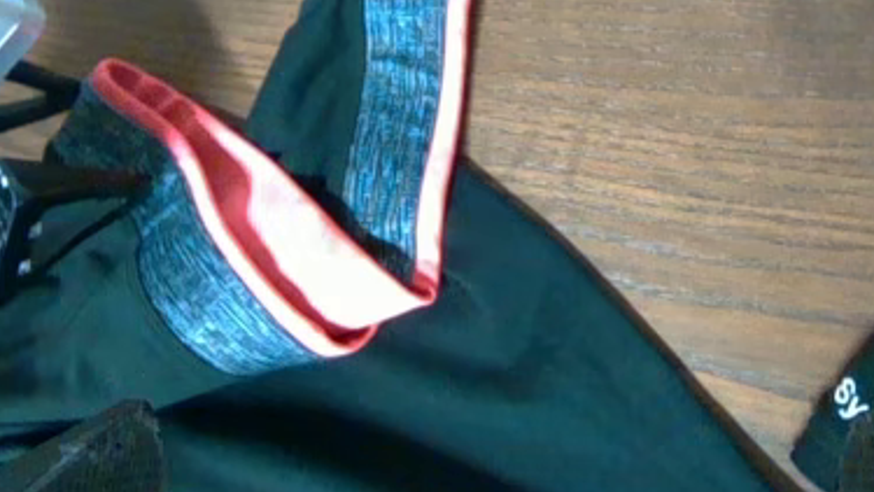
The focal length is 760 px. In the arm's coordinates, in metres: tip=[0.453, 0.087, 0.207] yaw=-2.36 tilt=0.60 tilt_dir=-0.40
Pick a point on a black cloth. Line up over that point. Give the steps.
Black cloth: pixel (532, 451)
Where the gripper would land: (639, 343)
Gap right in the image ≈ -0.044 m
Gap up in the image ≈ -0.044 m
Image right, in the arm's axes = (cos(yaw), sin(yaw)) = (cos(-2.36), sin(-2.36)) = (-0.710, -0.704)
Image up, in the arm's axes = (-sin(yaw), cos(yaw)) = (0.704, -0.710)
Move = gap right × image right + gap up × image up = -0.044 × (-0.710, -0.704) + (-0.044) × (0.704, -0.710) = (0.000, 0.062) m
New position = tip + move = (0.453, 0.087) + (0.000, 0.062) = (0.453, 0.149) m
Distance to move = √(0.000² + 0.062²) = 0.062 m
Already lined up (within 0.02 m)? 0.062 ≥ 0.02, so no
